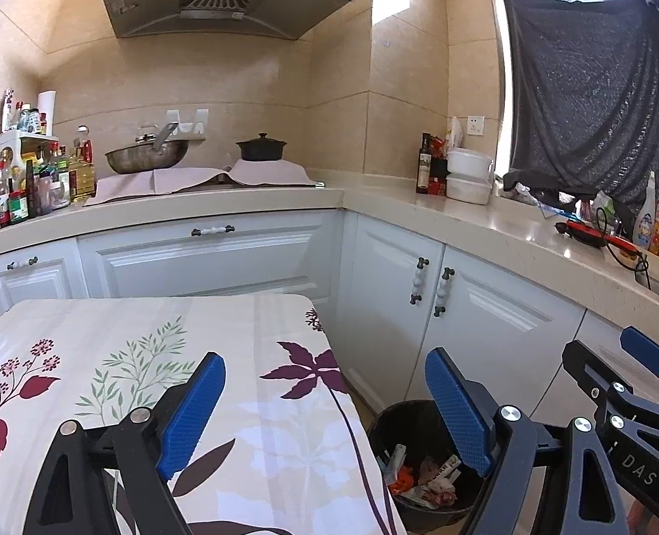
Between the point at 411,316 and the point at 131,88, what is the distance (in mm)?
1396

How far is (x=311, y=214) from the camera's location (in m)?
0.863

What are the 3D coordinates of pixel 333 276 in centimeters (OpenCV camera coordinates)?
(1.3, 3.0, 99.4)

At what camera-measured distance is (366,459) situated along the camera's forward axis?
0.773 ft

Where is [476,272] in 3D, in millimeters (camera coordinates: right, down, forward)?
(303, 8, 536)

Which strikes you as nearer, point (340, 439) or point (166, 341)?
point (340, 439)

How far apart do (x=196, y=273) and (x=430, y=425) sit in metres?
0.707

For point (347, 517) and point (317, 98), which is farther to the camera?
point (317, 98)

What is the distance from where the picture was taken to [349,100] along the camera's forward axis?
982mm

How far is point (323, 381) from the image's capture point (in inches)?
13.52

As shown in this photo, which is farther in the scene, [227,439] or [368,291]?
[368,291]

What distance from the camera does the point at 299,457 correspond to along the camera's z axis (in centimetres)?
23.4

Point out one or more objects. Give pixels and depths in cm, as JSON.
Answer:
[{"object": "floral cloth", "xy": [87, 339], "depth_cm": 34.2}]

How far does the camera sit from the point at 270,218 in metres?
0.800

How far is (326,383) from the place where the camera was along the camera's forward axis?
340 mm

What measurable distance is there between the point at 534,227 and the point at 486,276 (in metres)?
0.282

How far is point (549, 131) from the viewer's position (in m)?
0.752

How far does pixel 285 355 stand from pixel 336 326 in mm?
694
